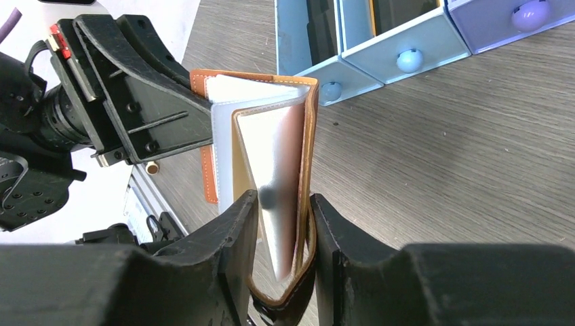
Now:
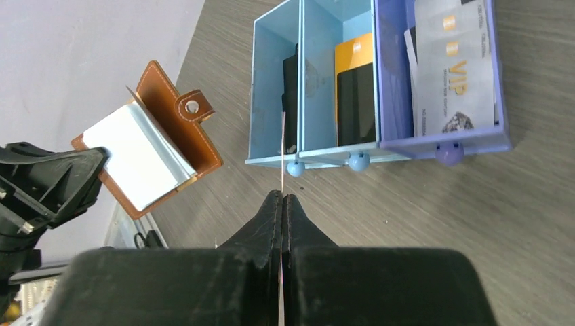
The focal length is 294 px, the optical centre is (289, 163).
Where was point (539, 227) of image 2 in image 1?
out of view
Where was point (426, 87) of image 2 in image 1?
out of view
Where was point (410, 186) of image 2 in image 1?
[471, 87]
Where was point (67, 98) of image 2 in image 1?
hidden
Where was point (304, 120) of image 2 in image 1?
[343, 20]
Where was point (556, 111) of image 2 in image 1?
out of view
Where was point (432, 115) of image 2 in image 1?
out of view
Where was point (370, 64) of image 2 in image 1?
out of view
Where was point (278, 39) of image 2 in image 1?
out of view
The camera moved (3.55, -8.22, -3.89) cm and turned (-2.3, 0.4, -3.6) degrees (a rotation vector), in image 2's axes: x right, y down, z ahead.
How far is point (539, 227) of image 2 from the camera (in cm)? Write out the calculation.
Same point in image 1: out of view, so can't triangulate
Depth by eye ≈ 20.6 cm
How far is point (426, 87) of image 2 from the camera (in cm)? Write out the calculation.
Same point in image 1: out of view, so can't triangulate
Depth by eye ≈ 24.4 cm
